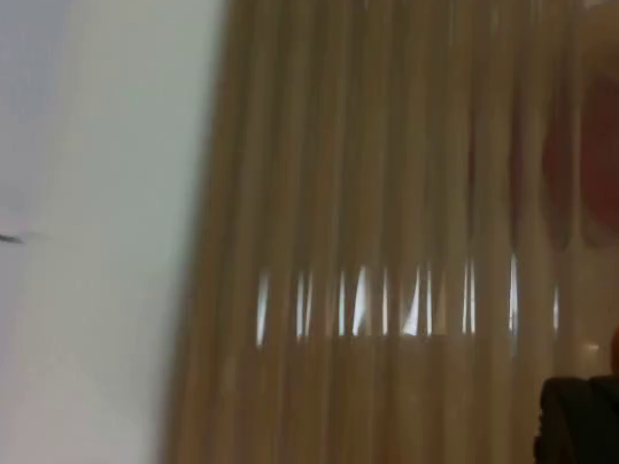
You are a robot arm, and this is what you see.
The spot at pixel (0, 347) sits 40.7 cm from the camera.
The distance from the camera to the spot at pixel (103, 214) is 44.4 cm.
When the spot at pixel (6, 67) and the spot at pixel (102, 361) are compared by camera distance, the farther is the spot at pixel (102, 361).
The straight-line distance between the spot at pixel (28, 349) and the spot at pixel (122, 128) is 14.5 cm.
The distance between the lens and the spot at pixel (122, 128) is 43.9 cm.
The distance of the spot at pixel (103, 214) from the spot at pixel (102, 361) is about 9.8 cm.
